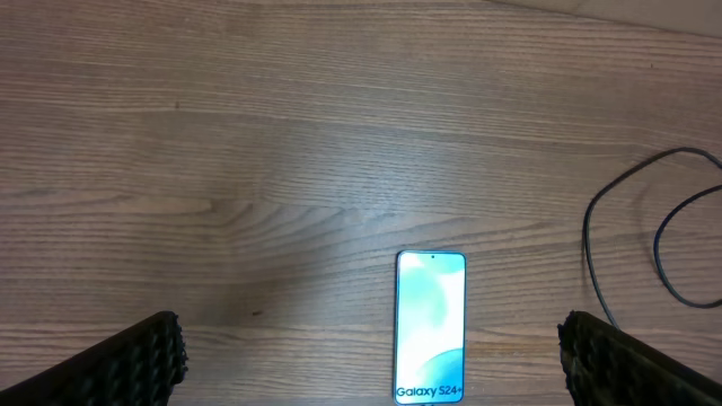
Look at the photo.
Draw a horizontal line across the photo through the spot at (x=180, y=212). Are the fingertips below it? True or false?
True.
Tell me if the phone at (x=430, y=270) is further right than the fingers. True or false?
True.
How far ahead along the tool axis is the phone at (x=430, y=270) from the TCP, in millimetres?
243 millimetres.
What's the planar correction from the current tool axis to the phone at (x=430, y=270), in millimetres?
71 millimetres right, 159 millimetres down.
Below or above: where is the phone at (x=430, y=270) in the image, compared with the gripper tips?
Above.
